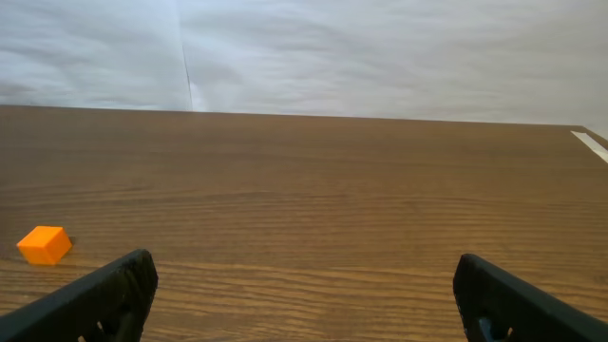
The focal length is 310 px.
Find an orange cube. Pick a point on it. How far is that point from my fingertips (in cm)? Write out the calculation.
Where the fingertips would meet: pixel (303, 270), depth: about 9.9 cm
Orange cube: pixel (45, 245), depth: about 29.4 cm
Forward = object depth - fingertip depth = 29.4 - 9.9 = 19.5 cm
Right of the fingertips: about -24.5 cm
Down from the fingertips: about 3.7 cm
Straight-line distance = sqrt(forward^2 + right^2 + down^2) = sqrt(19.5^2 + (-24.5)^2 + 3.7^2) = 31.5 cm
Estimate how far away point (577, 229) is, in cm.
37.1
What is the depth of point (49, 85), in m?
0.62
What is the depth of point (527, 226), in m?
0.37
